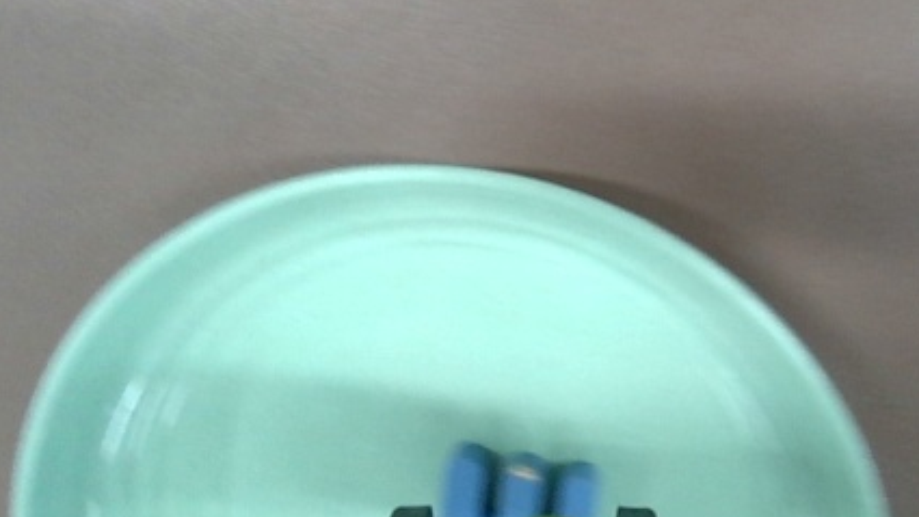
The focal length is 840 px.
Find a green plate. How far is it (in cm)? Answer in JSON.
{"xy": [271, 383], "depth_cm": 20.3}
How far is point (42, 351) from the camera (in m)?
0.21
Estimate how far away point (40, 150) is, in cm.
19.8
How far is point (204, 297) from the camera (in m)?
0.19
